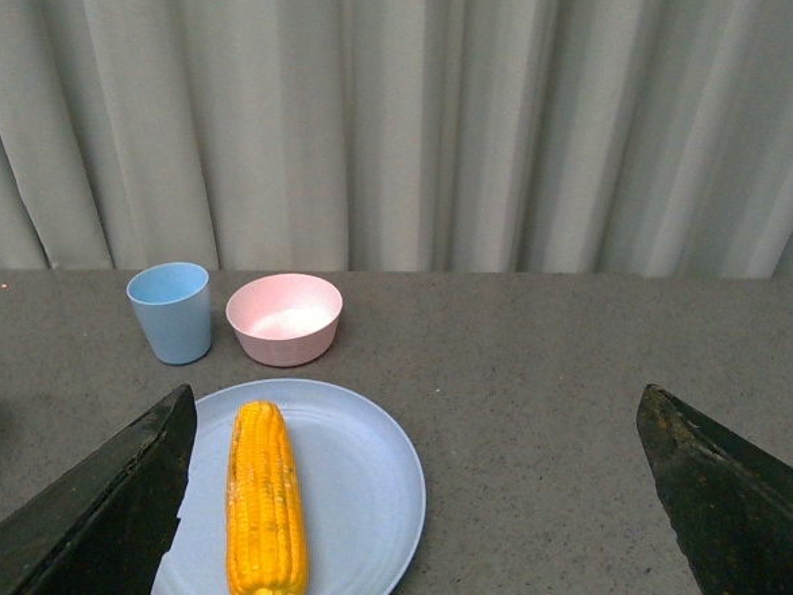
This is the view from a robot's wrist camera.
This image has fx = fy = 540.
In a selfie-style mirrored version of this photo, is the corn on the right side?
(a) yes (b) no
(a) yes
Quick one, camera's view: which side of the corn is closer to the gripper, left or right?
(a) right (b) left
(a) right
